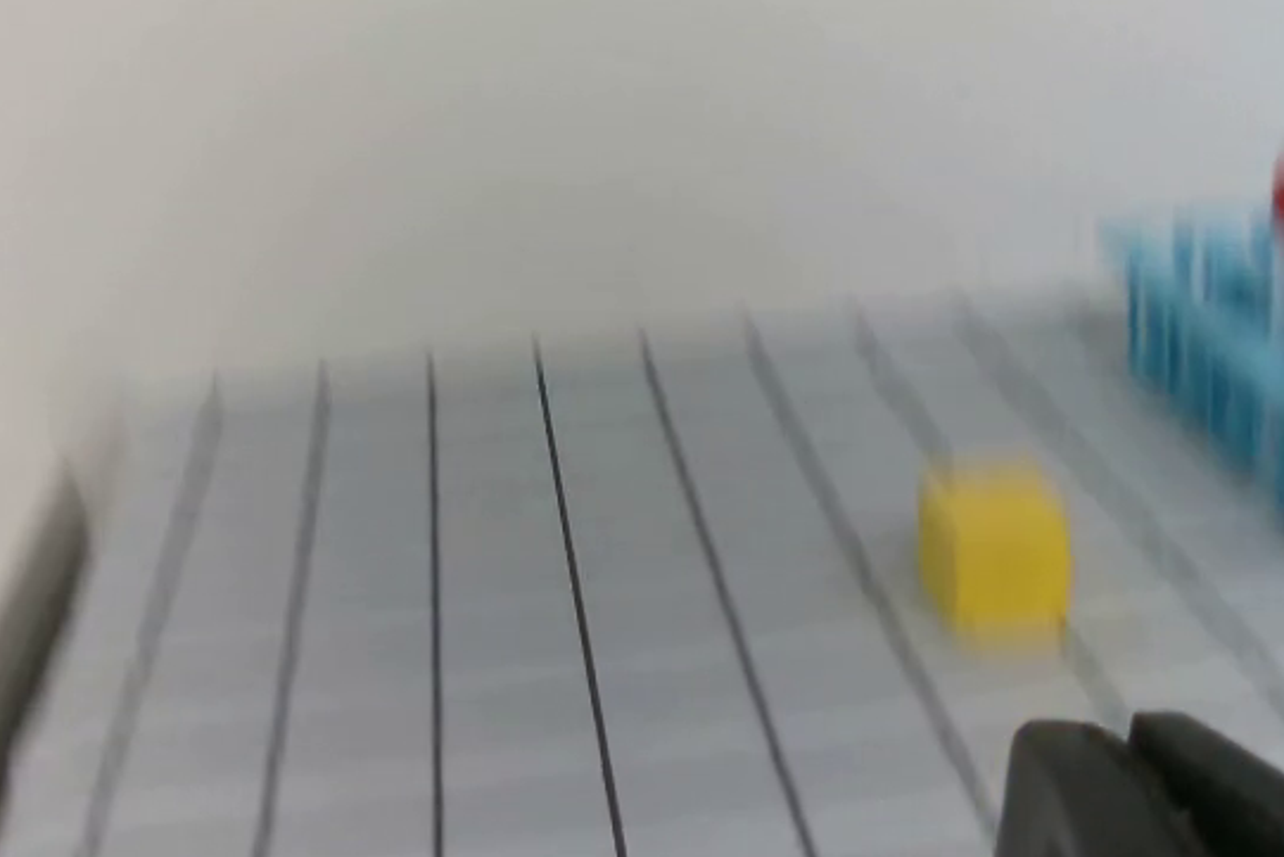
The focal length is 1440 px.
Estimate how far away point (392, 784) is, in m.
0.42
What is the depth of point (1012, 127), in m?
0.65
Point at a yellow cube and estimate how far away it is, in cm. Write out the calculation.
Position in the image: (993, 525)
Edges: (990, 467), (999, 647)
Size in pixels = √((999 - 990)² + (647 - 467)²) = 180 px
Physical size ≈ 5.8 cm
Distance from the camera = focal length × physical size / size in pixels = 1440 × 5.8 / 180 = 46.4 cm
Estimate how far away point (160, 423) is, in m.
0.65
